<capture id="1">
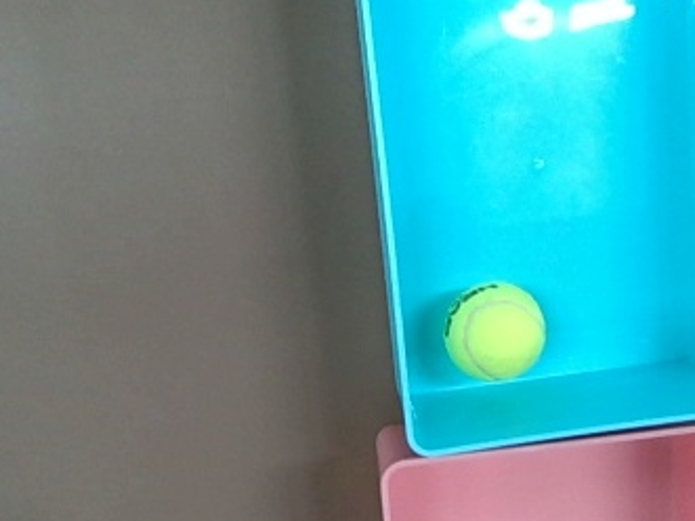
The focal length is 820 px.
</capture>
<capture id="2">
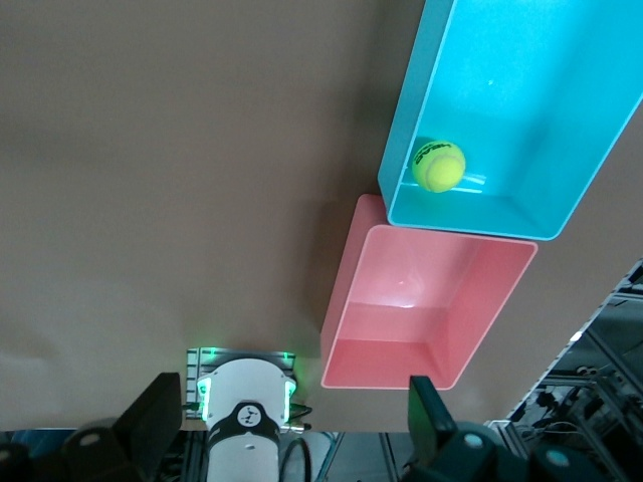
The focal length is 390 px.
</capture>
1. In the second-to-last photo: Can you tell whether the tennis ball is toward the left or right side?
Right.
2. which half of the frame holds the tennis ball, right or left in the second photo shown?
Right.
